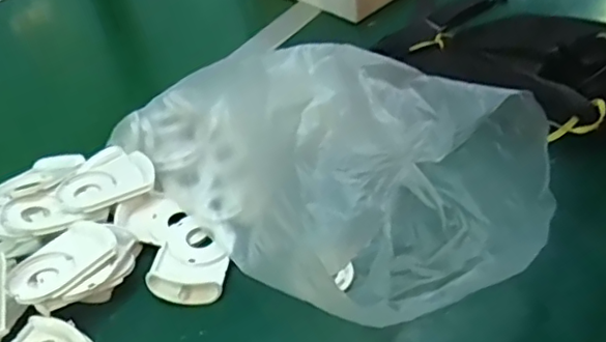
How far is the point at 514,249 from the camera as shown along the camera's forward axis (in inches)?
17.22

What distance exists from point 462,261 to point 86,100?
2308mm

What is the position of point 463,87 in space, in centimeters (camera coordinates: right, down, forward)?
(12.2, -6.3, 46.7)

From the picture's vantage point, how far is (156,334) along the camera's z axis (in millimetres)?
449

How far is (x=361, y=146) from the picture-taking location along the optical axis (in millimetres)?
413

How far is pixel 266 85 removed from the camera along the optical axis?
0.492 meters

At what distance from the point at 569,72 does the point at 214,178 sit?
35.7cm

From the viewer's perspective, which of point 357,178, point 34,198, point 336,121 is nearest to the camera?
point 357,178

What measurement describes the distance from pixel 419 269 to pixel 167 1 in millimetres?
2020

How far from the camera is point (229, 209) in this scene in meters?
0.516

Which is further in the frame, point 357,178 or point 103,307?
point 103,307

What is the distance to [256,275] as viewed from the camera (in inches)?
18.21

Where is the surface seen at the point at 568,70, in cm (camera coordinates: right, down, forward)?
(25.8, -9.6, 59.8)

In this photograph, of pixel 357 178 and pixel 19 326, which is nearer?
pixel 357 178

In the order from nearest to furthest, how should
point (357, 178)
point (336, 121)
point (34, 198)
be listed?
1. point (357, 178)
2. point (336, 121)
3. point (34, 198)

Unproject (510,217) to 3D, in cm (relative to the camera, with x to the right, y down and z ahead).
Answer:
(15.8, 3.6, 46.0)

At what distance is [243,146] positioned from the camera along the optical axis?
0.544m

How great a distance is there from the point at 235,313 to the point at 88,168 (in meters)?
0.223

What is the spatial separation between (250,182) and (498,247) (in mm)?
208

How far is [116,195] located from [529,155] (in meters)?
0.338

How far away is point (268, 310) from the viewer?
0.450m

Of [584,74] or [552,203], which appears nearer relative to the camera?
[552,203]

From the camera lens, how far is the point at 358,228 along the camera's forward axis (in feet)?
1.235
